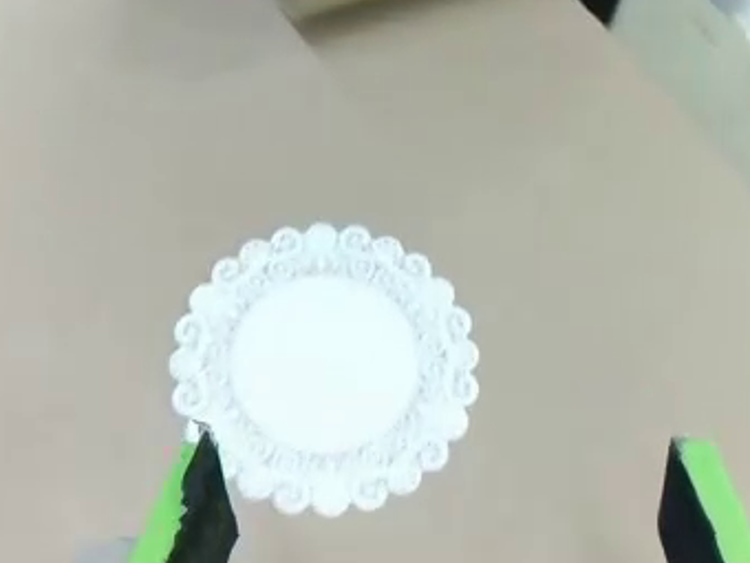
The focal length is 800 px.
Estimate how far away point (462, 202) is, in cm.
28.5
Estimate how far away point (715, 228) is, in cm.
29.1
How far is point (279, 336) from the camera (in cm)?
25.4
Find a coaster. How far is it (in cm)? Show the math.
Location: (323, 369)
Endpoints: (170, 370), (470, 370)
Span in the image = 470 − 170 = 300 px
Actual span ≈ 9.7 cm
Depth = focal length × actual span / span in the image = 800 × 9.7 / 300 = 25.9 cm
